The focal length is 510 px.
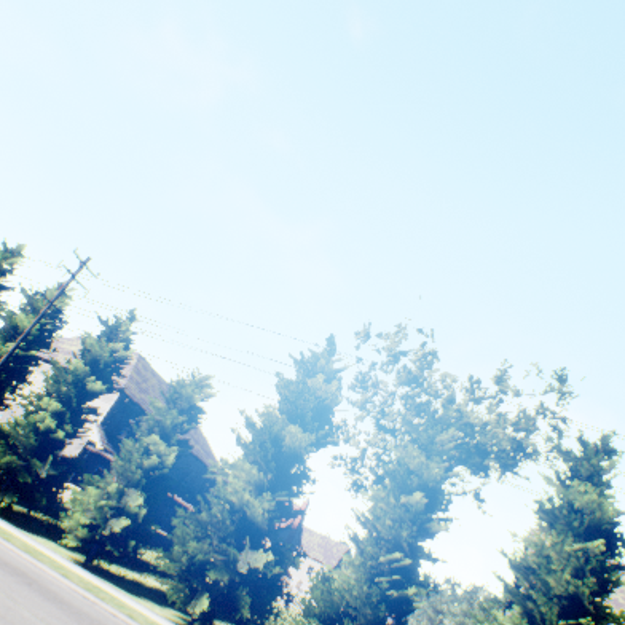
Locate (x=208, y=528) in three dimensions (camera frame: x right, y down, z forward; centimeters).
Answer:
(-405, 849, 1948)

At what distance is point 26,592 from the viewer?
1138 cm

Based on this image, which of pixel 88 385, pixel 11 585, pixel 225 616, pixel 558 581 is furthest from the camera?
pixel 88 385

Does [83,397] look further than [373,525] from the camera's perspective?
Yes

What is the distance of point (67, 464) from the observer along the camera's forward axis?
77.1ft

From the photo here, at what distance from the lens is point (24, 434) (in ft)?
75.1

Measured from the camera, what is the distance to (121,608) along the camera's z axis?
47.6ft

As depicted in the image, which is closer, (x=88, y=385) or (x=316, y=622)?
(x=316, y=622)

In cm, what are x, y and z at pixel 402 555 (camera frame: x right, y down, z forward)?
(314, 851, 1721)

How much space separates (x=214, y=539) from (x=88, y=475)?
6.23 m

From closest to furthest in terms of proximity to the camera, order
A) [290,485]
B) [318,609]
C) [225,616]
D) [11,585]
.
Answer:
[11,585] < [318,609] < [290,485] < [225,616]

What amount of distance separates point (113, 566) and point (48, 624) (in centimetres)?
1419

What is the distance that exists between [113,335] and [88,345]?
1577 mm

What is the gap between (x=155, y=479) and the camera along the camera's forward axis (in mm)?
21037

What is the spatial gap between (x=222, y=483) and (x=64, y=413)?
29.8 ft

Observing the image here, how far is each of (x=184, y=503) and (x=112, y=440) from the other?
757cm

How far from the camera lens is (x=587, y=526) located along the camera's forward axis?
16.4 m

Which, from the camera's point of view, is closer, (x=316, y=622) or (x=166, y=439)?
(x=316, y=622)

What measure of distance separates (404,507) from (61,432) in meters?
15.2

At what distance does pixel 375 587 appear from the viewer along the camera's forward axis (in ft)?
52.1

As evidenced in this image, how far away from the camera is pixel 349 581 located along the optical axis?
1644 cm

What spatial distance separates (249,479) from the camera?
19248 mm

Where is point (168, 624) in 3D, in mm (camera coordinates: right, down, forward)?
(-4573, 9965, 15758)
